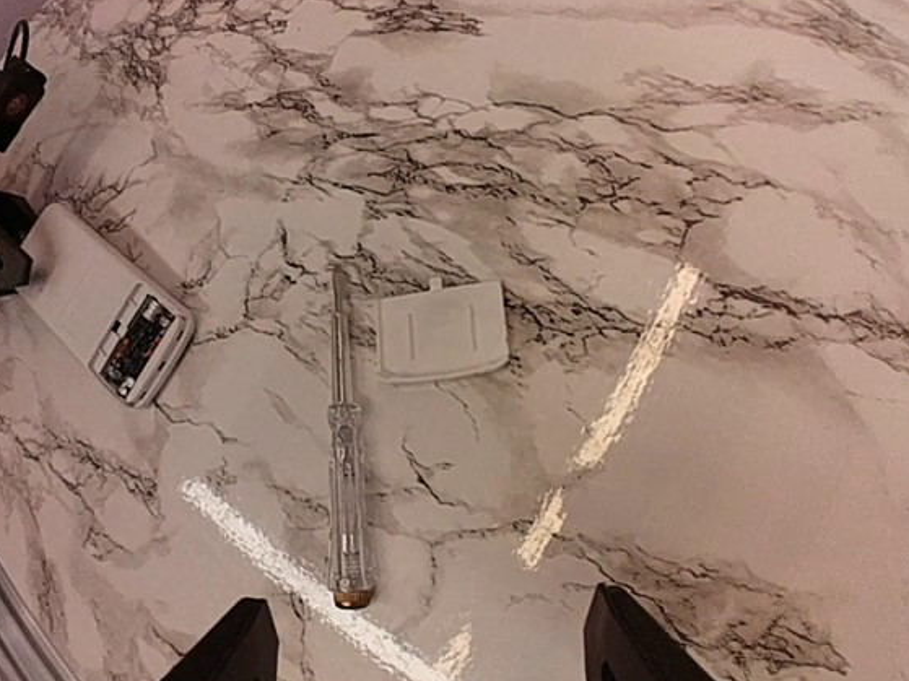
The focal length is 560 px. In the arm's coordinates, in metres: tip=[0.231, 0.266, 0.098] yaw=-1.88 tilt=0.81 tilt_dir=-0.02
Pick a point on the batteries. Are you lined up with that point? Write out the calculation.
Batteries: pixel (134, 347)
Going straight down, the gripper lands at: (503, 570)
Gap right in the image ≈ -0.161 m
Gap up in the image ≈ 0.089 m
Image right, in the arm's axes = (cos(yaw), sin(yaw)) = (cos(-1.88), sin(-1.88)) = (-0.304, -0.953)
Image up, in the arm's axes = (-sin(yaw), cos(yaw)) = (0.953, -0.304)
Move = gap right · image right + gap up · image up = -0.161 · (-0.304, -0.953) + 0.089 · (0.953, -0.304) = (0.134, 0.126) m
New position = tip + move = (0.231, 0.266) + (0.134, 0.126) = (0.365, 0.392) m
Length of the move = √(0.134² + 0.126²) = 0.184 m
Lined up (within 0.02 m)? 0.184 ≥ 0.02, so no
